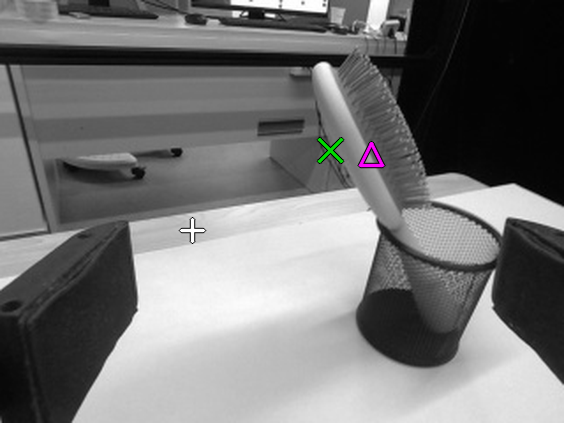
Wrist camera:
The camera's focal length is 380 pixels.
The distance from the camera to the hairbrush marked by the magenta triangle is 0.7 ft.
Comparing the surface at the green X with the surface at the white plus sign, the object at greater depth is the surface at the green X.
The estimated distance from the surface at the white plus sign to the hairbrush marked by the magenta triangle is 0.9 ft.
